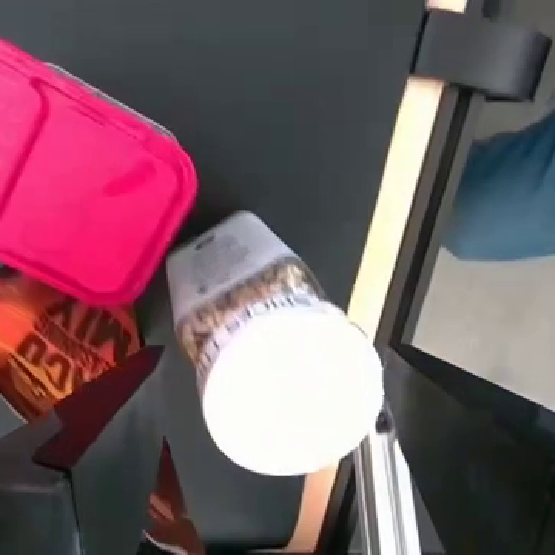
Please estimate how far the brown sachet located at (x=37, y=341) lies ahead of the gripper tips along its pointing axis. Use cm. Roughly 2.3 centimetres.
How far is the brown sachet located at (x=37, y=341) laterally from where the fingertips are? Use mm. 60 millimetres to the left, approximately.
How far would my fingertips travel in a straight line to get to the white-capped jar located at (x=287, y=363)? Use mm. It's 8 millimetres.
